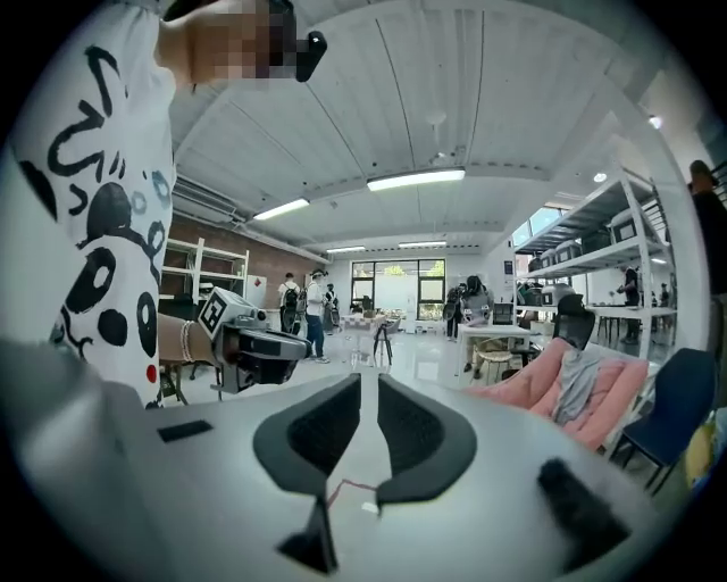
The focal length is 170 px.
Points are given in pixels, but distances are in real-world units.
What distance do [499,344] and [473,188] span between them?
2.487 metres

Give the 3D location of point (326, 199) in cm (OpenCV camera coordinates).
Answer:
(-67.7, -149.5, 258.7)

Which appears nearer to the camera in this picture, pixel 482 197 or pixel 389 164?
pixel 389 164

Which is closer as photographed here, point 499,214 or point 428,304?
point 499,214

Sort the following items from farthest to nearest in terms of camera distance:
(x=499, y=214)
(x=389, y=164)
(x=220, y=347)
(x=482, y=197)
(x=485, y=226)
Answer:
(x=485, y=226)
(x=499, y=214)
(x=482, y=197)
(x=389, y=164)
(x=220, y=347)

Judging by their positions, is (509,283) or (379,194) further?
(509,283)

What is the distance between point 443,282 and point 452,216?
2058 mm

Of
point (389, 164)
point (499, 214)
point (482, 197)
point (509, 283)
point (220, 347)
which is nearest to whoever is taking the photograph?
point (220, 347)

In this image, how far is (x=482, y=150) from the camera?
4.969 ft

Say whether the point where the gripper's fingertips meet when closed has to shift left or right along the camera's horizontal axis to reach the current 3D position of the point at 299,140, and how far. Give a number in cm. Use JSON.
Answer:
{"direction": "left", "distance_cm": 80.6}

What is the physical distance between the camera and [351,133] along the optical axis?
1526 mm

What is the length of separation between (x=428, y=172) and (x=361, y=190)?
3.436 ft

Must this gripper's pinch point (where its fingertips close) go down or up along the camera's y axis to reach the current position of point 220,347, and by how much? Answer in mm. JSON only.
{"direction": "down", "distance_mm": 32}

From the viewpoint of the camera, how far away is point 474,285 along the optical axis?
6.612 ft

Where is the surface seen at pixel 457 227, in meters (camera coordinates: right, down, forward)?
(2.117, -1.478, 3.658)

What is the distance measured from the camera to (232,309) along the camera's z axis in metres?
0.226

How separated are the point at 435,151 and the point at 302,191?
217.9 centimetres

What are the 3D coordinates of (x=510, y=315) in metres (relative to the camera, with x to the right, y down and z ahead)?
(4.588, 0.808, 4.541)

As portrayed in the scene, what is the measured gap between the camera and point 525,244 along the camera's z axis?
1776 mm

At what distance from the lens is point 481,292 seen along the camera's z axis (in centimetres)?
202.5

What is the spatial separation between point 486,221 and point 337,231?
3.693 metres

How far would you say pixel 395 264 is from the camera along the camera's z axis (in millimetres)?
5093

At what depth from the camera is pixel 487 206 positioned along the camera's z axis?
8.981 feet

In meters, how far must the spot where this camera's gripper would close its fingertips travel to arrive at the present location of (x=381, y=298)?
5.116

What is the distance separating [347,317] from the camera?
2800mm

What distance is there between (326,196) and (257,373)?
2.857 m

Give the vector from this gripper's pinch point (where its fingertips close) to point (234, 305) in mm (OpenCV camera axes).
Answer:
(-202, -30, 123)
